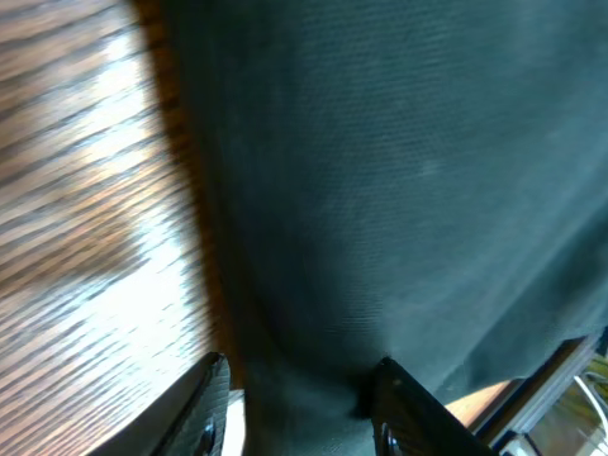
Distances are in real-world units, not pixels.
Prompt: So how far is pixel (127,378) from pixel (153,124)?
Response: Around 2.9 inches, point to point.

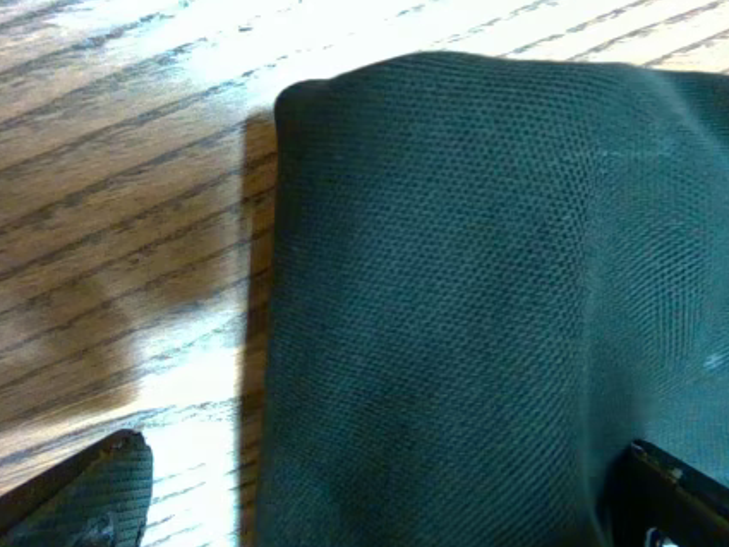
Prompt: So how far is pixel (266,186) from pixel (385,33)?
Response: Around 1.5 inches, point to point.

